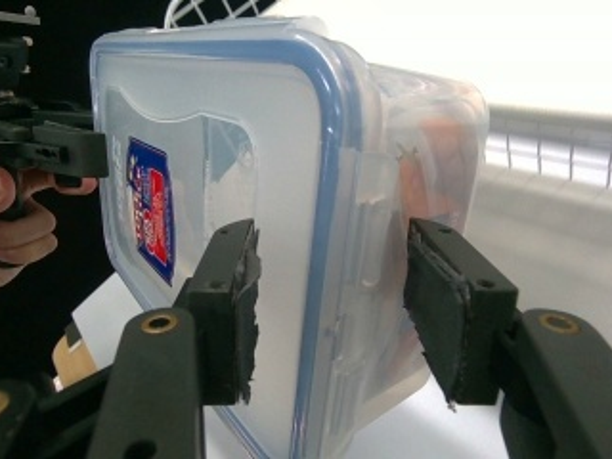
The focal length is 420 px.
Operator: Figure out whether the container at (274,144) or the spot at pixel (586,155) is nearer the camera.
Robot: container at (274,144)
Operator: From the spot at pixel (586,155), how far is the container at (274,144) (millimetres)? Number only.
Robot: 352
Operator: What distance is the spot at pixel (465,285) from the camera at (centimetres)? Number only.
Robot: 7.5
